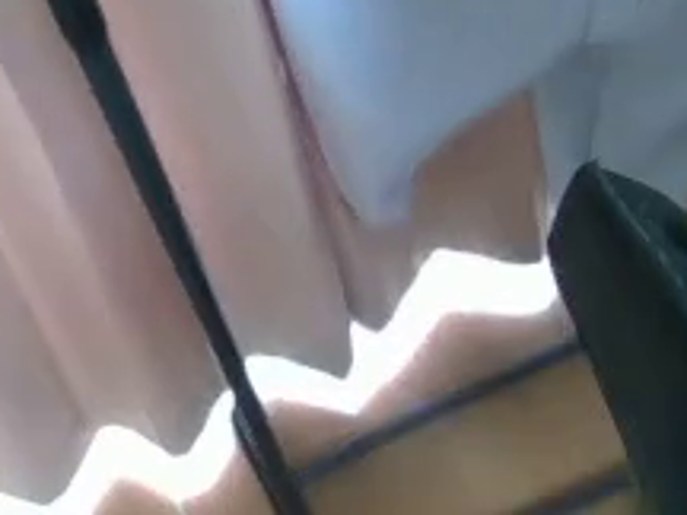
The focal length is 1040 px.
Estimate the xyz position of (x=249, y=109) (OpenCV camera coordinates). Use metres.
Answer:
(-0.084, -0.130, 0.922)

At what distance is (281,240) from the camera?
3.514 ft

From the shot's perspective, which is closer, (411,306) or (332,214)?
(332,214)

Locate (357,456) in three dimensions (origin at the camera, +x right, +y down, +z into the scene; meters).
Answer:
(0.010, 0.225, 1.231)

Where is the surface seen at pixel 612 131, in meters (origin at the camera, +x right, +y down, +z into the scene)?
(0.193, -0.095, 0.851)

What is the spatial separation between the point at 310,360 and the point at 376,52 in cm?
53.4

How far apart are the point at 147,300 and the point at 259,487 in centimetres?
29.5

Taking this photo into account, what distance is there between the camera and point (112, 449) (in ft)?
4.20

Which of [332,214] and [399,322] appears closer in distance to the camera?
[332,214]

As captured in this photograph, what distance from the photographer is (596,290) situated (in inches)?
6.53

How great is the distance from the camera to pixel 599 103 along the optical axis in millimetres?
825

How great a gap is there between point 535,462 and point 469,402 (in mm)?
98

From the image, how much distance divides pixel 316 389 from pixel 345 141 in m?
0.47

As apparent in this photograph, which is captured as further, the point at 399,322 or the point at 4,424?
the point at 399,322

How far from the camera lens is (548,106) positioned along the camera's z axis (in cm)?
86.1

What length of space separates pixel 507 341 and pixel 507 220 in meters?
0.14

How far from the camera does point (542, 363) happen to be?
4.177 feet

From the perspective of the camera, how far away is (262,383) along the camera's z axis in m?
1.28

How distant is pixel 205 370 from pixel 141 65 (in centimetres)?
44.4

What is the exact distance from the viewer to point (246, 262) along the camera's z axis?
43.54 inches

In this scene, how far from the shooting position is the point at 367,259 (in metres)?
1.18
